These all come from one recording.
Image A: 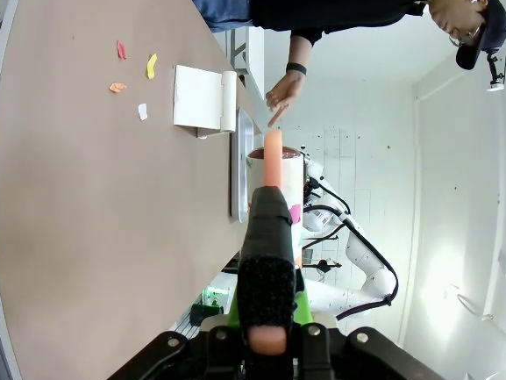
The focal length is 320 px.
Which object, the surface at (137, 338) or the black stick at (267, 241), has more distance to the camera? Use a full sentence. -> Looking at the surface at (137, 338) and the black stick at (267, 241), the one further back is the surface at (137, 338).
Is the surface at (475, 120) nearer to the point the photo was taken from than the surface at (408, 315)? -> yes
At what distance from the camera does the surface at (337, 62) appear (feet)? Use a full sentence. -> Seen from the camera, the surface at (337, 62) lies at a depth of 12.0ft.
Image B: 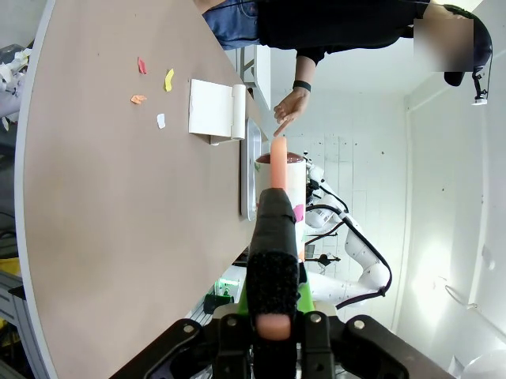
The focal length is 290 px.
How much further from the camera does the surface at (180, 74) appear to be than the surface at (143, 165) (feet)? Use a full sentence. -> With the surface at (143, 165) set to zero depth, the surface at (180, 74) sits at 0.3ft.
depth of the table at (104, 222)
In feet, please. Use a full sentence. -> The distance from the camera to the table at (104, 222) is 0.9ft.
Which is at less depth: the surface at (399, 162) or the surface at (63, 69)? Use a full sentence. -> Of the surface at (63, 69) and the surface at (399, 162), the one nearer the lens is the surface at (63, 69).
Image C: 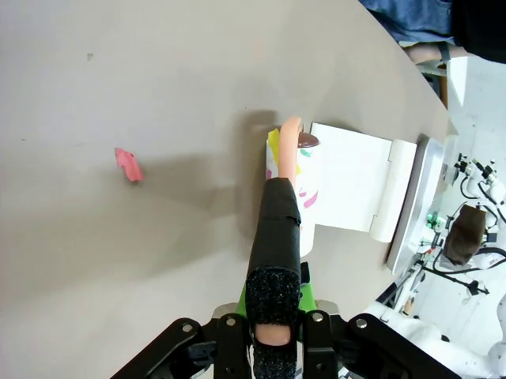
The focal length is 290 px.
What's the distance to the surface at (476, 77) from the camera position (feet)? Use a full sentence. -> The image puts the surface at (476, 77) at a depth of 8.9ft.
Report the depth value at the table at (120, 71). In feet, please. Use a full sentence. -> Along the camera's viewing axis, the table at (120, 71) is 0.5ft out.
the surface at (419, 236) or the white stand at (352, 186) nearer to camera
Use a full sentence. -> From the camera's viewpoint, the closer of the surface at (419, 236) and the white stand at (352, 186) is the white stand at (352, 186).
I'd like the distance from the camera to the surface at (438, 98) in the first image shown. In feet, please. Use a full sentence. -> The surface at (438, 98) in the first image shown sits 9.9ft from the camera.
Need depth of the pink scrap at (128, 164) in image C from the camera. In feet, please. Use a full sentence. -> From the lens, the pink scrap at (128, 164) in image C is about 0.5ft away.
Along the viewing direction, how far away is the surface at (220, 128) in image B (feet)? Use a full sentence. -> From where the picture was taken, the surface at (220, 128) in image B is about 1.7ft away.
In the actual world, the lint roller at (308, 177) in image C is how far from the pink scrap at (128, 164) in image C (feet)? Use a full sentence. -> The pink scrap at (128, 164) in image C lies at a distance from the lint roller at (308, 177) in image C of about 0.4ft.
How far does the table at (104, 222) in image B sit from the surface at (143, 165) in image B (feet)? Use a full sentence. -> The direct distance between the surface at (143, 165) in image B and the table at (104, 222) in image B works out to 0.3ft.
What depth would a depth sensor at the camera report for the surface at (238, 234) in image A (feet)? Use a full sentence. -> The distance between the camera and the surface at (238, 234) in image A comes out to 3.6ft.
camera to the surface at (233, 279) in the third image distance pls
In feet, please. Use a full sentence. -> The surface at (233, 279) in the third image sits 0.9ft from the camera.
